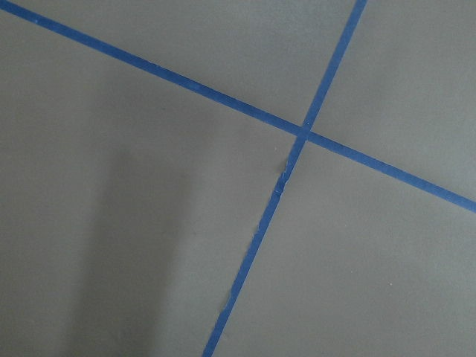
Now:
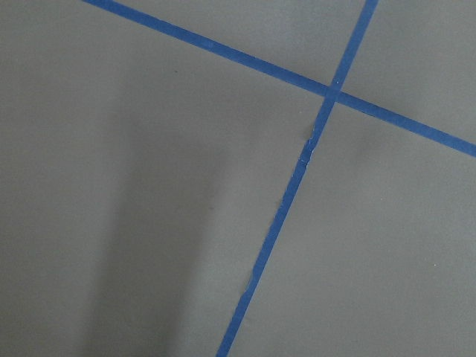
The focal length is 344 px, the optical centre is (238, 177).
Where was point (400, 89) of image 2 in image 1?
[362, 131]
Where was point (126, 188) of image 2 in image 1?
[114, 214]
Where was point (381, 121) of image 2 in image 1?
[345, 158]
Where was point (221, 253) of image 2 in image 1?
[202, 274]
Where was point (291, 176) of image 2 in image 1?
[266, 205]
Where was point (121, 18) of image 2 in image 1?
[114, 59]
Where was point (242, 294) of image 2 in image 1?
[220, 311]
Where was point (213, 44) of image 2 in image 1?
[198, 86]
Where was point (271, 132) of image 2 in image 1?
[249, 165]
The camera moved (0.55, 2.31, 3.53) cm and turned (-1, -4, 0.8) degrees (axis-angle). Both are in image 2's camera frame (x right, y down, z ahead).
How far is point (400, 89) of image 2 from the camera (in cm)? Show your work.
In image 1: (362, 131)
Lens distortion: small
Corrected for the turn = (362, 131) rotated by (1, 4, -0.8) degrees = (390, 122)
Disparity in y = 122 - 89 = 33 px
Pixels from centre = 122 - 177 = -55 px
Depth = (focal length * move down - pixels from centre * move ahead) / disparity = (344 * 2.31 - (-55) * 3.53) / 33 = (794.64 - (-194.15)) / 33 = 988.79 / 33 = 30.0 cm
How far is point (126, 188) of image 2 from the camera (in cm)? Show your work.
In image 1: (114, 214)
Lens distortion: small
Corrected for the turn = (114, 214) rotated by (1, 4, -0.8) degrees = (141, 209)
Disparity in y = 209 - 188 = 21 px
Pixels from centre = 209 - 177 = 32 px
Depth = (focal length * move down - pixels from centre * move ahead) / disparity = (344 * 2.31 - 32 * 3.53) / 21 = (794.64 - 112.96) / 21 = 681.68 / 21 = 32.5 cm
